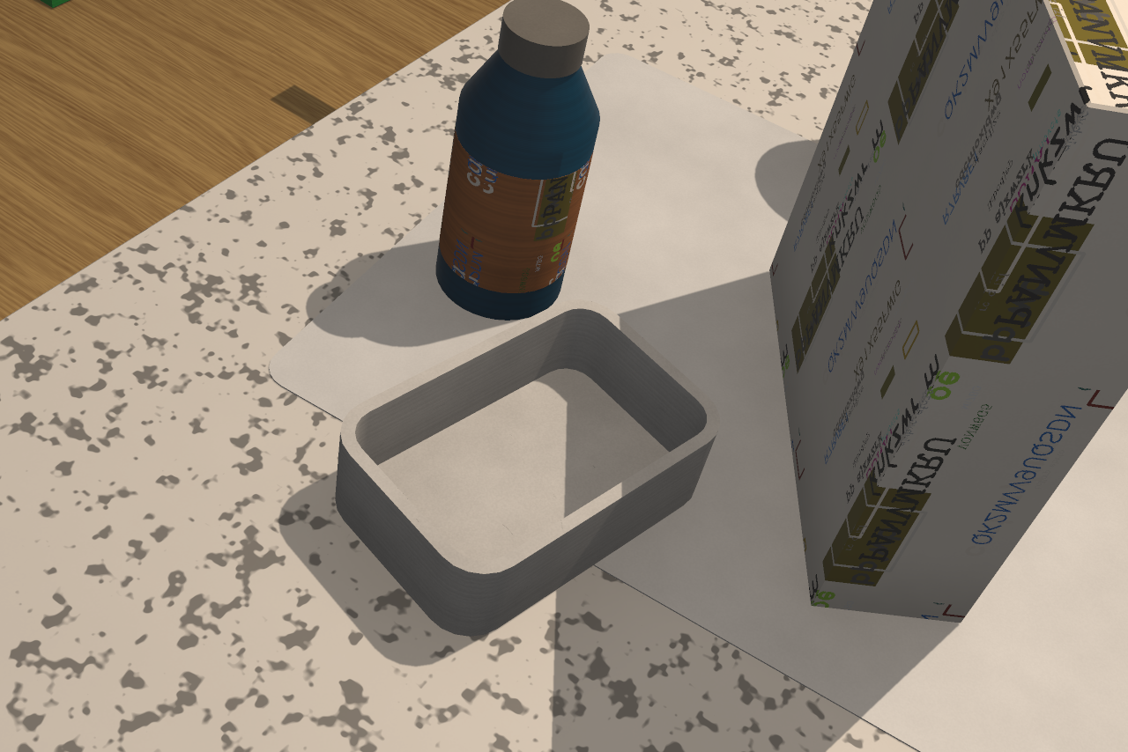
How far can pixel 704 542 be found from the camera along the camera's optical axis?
0.472 meters

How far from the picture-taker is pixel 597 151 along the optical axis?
0.613 meters

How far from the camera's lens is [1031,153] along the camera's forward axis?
335mm

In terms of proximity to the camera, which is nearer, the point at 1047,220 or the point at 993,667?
the point at 1047,220

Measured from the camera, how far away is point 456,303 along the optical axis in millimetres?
530

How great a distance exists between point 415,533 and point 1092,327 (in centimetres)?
20.4

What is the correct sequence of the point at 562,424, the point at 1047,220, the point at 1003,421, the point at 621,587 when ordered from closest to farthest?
the point at 1047,220 < the point at 1003,421 < the point at 621,587 < the point at 562,424

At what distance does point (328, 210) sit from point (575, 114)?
134 millimetres

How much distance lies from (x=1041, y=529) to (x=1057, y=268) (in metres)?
0.187

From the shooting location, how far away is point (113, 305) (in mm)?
500

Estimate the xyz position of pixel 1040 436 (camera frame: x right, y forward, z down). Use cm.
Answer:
(13.9, 39.4, 1.8)

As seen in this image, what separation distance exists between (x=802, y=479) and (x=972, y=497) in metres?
0.084

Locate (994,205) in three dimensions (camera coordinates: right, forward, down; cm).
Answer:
(11.3, 35.3, -4.5)

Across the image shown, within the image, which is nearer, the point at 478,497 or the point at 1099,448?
the point at 478,497

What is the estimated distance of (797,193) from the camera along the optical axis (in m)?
0.618

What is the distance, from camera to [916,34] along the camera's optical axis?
16.94 inches

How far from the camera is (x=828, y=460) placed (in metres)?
0.462
